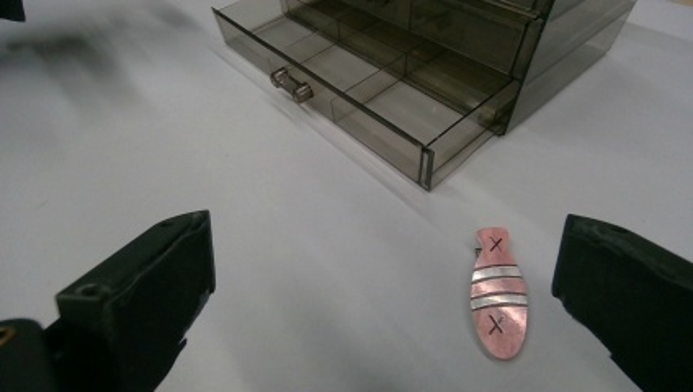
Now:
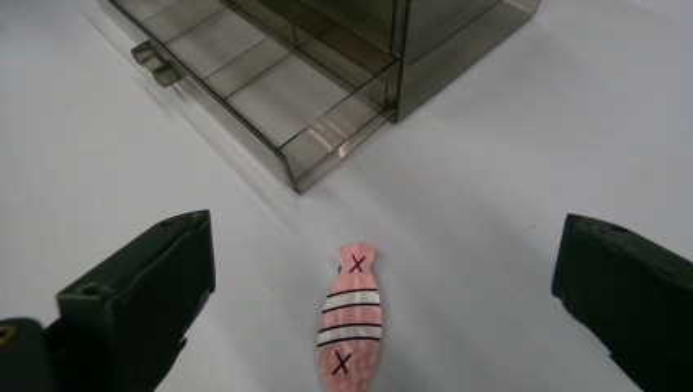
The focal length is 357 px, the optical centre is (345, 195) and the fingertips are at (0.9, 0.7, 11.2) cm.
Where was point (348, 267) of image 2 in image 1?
[488, 246]
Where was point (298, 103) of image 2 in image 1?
[413, 119]
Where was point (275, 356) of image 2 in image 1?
[432, 320]
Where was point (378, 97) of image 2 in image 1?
[486, 114]
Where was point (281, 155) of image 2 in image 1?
[430, 151]
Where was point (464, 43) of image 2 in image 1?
[559, 72]
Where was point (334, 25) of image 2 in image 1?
[442, 54]
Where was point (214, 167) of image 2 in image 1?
[348, 169]
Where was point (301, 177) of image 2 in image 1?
[432, 175]
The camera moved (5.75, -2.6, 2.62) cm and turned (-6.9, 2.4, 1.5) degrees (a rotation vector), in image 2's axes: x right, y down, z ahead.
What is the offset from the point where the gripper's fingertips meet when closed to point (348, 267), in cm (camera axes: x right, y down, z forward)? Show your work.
In image 1: (488, 246)
Lens distortion: small
Corrected for the turn = (488, 246) rotated by (6.9, -2.4, -1.5) degrees = (470, 199)
Parallax in x = 470 - 348 = 122 px
Pixels from centre = 470 - 345 = 125 px
Depth = (focal length * move right - pixels from centre * move ahead) / parallax = (357 * 5.75 - 125 * 2.62) / 122 = (2052.75 - 327.5) / 122 = 1725.25 / 122 = 14.1 cm
Right of the camera = (x - centre x) * depth / focal length = (348 - 345) * 14.1 / 357 = 0.1 cm
Down from the camera = (y - centre y) * depth / focal length = (267 - 195) * 14.1 / 357 = 2.8 cm
From the fingertips = (right, down, depth) - fingertips = (0.1, 2.8, 14.1) - (0.9, 0.7, 11.2) = (-0.8, 2.1, 2.9) cm
Is that point where the fingertips would close? no
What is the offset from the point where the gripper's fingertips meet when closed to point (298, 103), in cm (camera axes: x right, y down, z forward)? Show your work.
In image 1: (413, 119)
Lens distortion: small
Corrected for the turn = (413, 119) rotated by (6.9, -2.4, -1.5) degrees = (397, 72)
Parallax in x = 397 - 298 = 99 px
Pixels from centre = 397 - 345 = 52 px
Depth = (focal length * move right - pixels from centre * move ahead) / parallax = (357 * 5.75 - 52 * 2.62) / 99 = (2052.75 - 136.24) / 99 = 1916.51 / 99 = 19.4 cm
Right of the camera = (x - centre x) * depth / focal length = (298 - 345) * 19.4 / 357 = -2.6 cm
Down from the camera = (y - centre y) * depth / focal length = (103 - 195) * 19.4 / 357 = -5.0 cm
From the fingertips = (right, down, depth) - fingertips = (-2.6, -5.0, 19.4) - (0.9, 0.7, 11.2) = (-3.5, -5.7, 8.2) cm
Is that point where the fingertips would close? no
